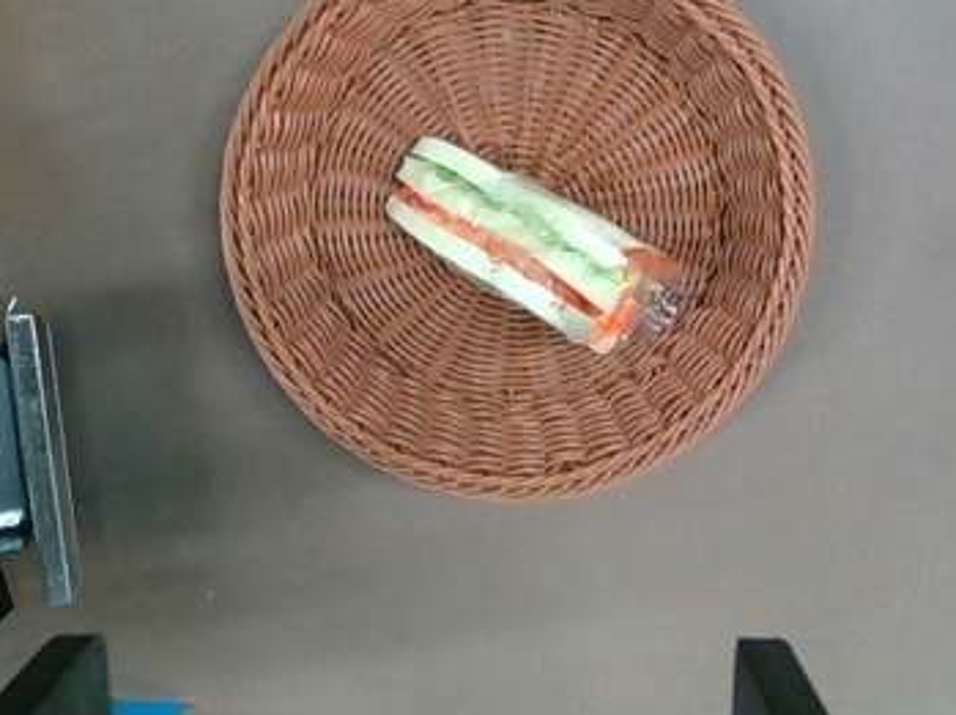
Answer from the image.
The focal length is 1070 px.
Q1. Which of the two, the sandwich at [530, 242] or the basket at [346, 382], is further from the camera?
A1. basket

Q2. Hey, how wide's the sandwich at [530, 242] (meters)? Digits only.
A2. 0.054

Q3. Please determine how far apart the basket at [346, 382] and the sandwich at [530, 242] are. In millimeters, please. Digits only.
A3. 144

